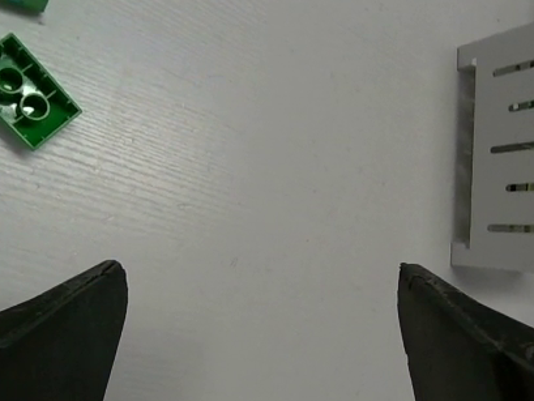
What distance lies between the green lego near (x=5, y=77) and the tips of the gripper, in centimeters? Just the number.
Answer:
18.0
